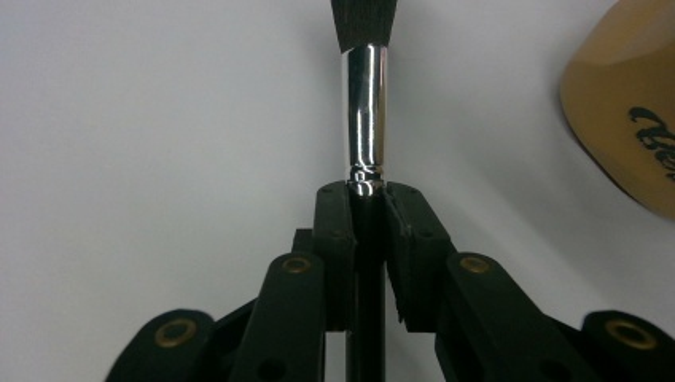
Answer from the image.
What does the silver ferrule @ (363, 59) measure across? A rough figure will do. Write numbers in words. -> one centimetre
How long is it, the silver ferrule @ (363, 59)? A rough figure will do. Write numbers in words. -> four centimetres
